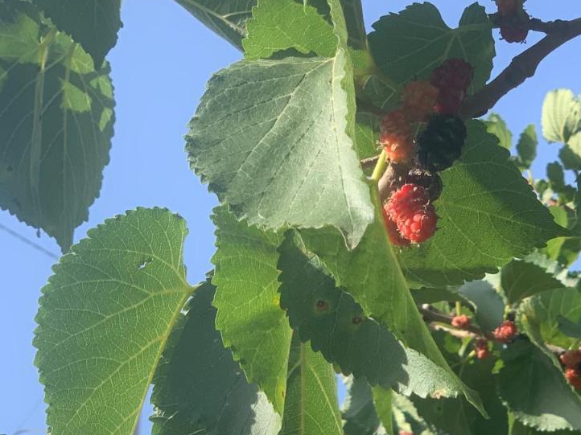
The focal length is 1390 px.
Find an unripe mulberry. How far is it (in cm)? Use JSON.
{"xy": [412, 213], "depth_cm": 40.5}
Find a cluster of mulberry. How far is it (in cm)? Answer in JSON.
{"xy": [422, 148], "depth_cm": 42.0}
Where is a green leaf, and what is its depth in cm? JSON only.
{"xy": [113, 324], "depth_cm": 47.4}
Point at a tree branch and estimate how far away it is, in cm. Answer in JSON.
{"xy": [541, 51], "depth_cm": 44.1}
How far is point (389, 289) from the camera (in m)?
0.378
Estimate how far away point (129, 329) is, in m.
0.477
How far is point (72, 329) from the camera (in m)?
0.468
